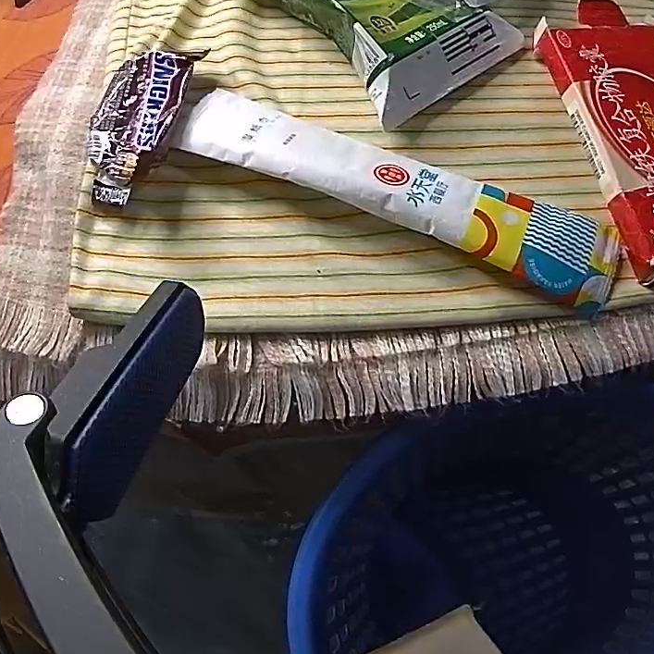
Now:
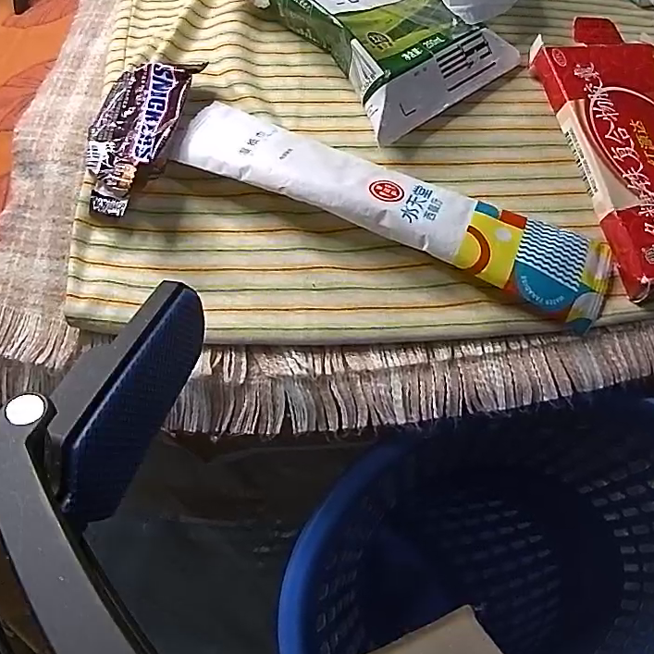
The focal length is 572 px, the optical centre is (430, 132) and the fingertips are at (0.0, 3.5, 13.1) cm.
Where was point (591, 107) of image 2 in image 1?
[597, 89]
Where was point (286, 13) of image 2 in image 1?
out of view
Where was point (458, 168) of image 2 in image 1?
[463, 152]
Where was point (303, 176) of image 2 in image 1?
[307, 161]
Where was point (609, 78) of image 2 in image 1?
[614, 59]
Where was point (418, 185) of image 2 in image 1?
[423, 168]
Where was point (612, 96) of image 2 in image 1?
[618, 77]
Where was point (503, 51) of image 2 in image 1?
[507, 33]
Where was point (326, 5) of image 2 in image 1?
out of view
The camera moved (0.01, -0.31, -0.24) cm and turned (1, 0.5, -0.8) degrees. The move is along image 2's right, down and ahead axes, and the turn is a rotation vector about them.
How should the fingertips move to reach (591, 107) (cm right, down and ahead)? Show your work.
In image 1: (597, 89)
Lens distortion: small
Corrected for the turn = (597, 89) rotated by (-1, -0.5, 0.8) degrees = (592, 101)
Disparity in y = 101 - 107 = -6 px, too small to triangulate
Depth by eye ≈ 27.7 cm
Right of the camera ≈ 8.0 cm
Down from the camera ≈ -1.2 cm
From the fingertips = (right, down, depth) - fingertips = (8.0, -1.2, 27.7) - (0.0, 3.5, 13.1) = (8.0, -4.7, 14.6) cm
Would closing now pinch that exact spot? no
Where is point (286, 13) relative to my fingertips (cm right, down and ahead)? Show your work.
In image 1: out of view, so can't triangulate
Depth by eye ≈ 29.3 cm
Right of the camera ≈ -7.7 cm
Down from the camera ≈ -6.3 cm
From the fingertips = (right, down, depth) - fingertips = (-7.7, -6.3, 29.3) - (0.0, 3.5, 13.1) = (-7.7, -9.8, 16.2) cm
Would closing now pinch that exact spot? no
